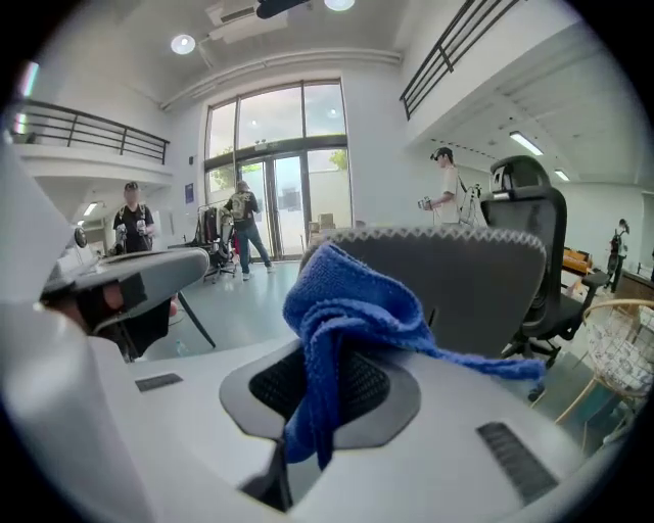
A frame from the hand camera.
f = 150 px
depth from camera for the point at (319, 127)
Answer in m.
2.632 m, roughly.

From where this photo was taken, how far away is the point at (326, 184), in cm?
Estimated at 299.9 cm.

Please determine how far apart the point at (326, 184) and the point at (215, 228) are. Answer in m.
Estimated: 2.487 m.

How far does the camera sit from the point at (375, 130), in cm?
240.4 cm or so.

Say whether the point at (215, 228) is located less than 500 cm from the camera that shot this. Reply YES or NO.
YES

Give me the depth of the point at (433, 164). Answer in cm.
Estimated at 252.8 cm.

